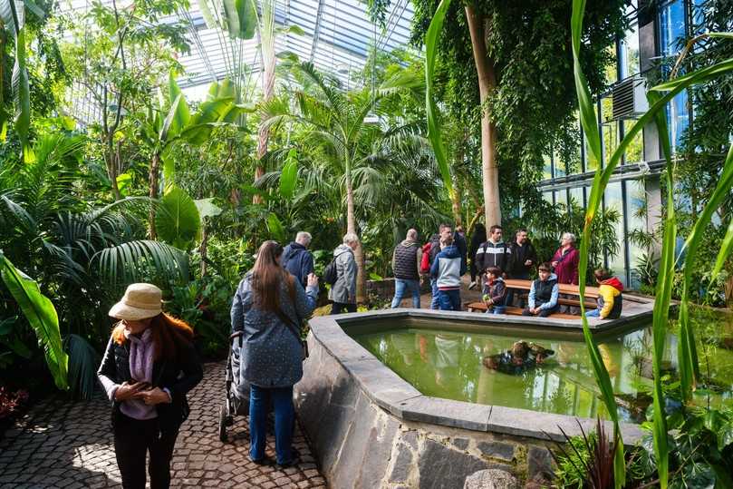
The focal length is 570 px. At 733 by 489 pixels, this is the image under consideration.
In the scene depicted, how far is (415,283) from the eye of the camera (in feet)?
25.3

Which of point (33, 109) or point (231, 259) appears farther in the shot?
point (231, 259)

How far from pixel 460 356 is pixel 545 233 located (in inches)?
298

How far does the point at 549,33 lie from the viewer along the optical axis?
28.3 feet

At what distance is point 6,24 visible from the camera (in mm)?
1918

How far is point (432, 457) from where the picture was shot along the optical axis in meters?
2.68

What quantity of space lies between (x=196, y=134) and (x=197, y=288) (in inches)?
91.7

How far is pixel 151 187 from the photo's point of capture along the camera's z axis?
7.44m

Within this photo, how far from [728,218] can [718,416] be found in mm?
6324

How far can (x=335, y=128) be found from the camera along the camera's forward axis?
10.4m

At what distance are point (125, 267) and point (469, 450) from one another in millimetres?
3678

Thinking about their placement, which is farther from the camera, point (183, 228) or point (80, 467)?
point (183, 228)

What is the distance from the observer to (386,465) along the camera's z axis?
9.19ft

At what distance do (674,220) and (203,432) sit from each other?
402cm

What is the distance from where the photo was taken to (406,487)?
2.69m

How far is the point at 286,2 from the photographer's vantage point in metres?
20.7

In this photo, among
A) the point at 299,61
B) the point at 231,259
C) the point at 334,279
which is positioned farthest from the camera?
the point at 299,61

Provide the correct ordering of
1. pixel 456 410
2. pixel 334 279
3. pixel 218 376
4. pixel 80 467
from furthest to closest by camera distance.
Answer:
pixel 334 279
pixel 218 376
pixel 80 467
pixel 456 410

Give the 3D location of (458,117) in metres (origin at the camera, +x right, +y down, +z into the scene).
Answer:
(1.85, -2.57, 11.51)

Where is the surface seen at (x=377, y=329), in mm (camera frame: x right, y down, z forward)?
(111, 873, 5820)

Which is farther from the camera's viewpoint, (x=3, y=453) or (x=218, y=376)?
(x=218, y=376)

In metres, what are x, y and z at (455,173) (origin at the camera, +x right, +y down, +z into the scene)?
(2.04, -1.63, 13.06)

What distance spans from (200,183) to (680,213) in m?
8.45
